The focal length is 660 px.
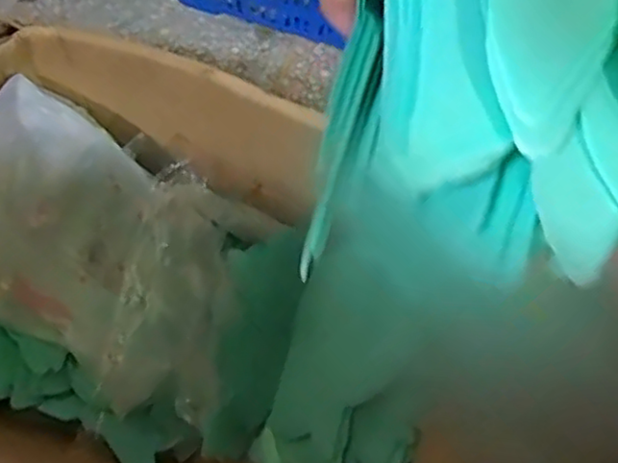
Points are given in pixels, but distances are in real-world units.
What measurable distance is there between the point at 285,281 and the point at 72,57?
1.220ft

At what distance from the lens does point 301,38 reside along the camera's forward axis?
1.03 m

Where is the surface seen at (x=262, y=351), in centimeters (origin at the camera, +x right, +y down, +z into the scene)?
(-5.6, 14.5, 79.0)

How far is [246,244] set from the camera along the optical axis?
2.819ft

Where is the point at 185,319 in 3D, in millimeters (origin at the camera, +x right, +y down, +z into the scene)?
(-141, 101, 746)

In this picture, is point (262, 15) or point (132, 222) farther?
point (262, 15)

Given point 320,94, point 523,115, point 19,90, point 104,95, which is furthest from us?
point 320,94

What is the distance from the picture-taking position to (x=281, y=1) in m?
0.97

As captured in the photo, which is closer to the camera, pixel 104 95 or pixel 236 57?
pixel 104 95

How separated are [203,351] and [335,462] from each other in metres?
0.20

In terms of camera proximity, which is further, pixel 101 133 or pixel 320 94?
pixel 320 94

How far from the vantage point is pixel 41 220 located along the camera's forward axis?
69.8 centimetres

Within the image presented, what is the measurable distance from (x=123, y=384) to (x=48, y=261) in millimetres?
157

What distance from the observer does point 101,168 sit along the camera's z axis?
737 millimetres

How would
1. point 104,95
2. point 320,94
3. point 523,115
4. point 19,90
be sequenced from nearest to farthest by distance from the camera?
point 523,115
point 19,90
point 104,95
point 320,94

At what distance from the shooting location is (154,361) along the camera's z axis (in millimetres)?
722

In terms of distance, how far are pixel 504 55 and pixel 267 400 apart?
0.66 meters

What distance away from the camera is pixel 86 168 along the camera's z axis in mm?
728

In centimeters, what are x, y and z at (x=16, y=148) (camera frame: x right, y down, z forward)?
(-31.0, -8.8, 68.6)

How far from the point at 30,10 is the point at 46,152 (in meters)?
0.46

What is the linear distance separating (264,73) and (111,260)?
413 mm

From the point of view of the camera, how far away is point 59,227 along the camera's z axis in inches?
27.95

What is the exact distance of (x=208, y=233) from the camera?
81.5 cm
